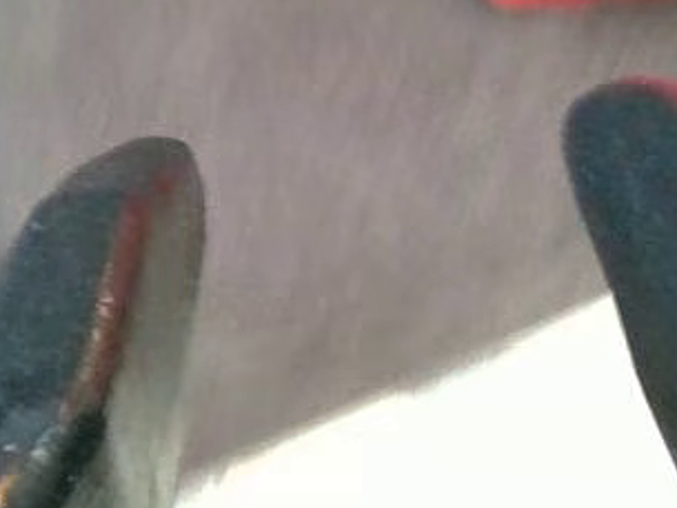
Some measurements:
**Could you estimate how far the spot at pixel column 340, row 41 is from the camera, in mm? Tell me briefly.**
340 millimetres, roughly.

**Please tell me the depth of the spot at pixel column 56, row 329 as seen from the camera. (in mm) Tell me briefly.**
The depth is 63 millimetres.

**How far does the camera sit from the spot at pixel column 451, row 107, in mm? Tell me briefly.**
It's roughly 356 millimetres from the lens.

